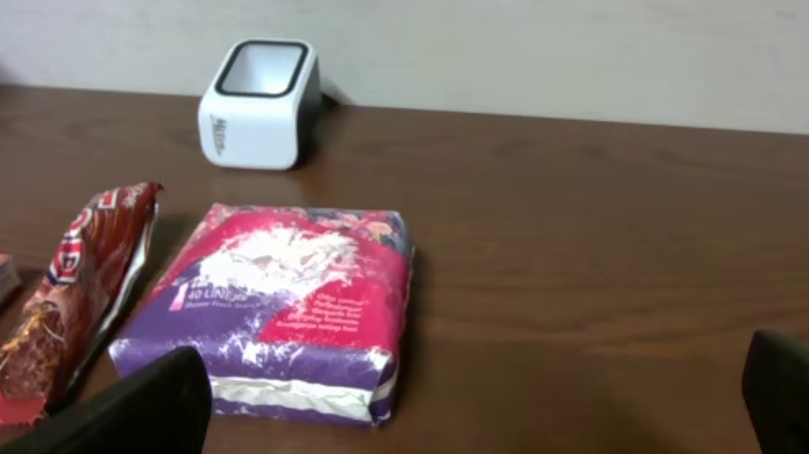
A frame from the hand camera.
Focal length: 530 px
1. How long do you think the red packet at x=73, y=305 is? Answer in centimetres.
14.2 cm
